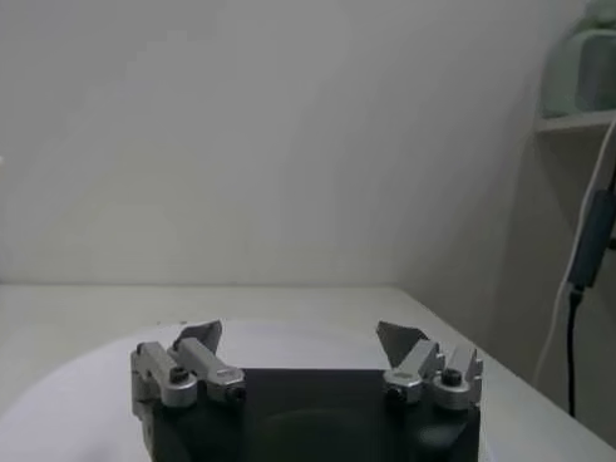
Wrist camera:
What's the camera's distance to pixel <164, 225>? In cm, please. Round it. 61 centimetres.
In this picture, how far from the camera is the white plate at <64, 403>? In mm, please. 281 millimetres.
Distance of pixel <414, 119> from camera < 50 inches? Yes.
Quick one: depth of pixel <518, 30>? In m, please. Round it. 0.65 metres.
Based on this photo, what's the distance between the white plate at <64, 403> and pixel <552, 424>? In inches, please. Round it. 15 inches.
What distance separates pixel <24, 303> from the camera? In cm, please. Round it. 51 centimetres.
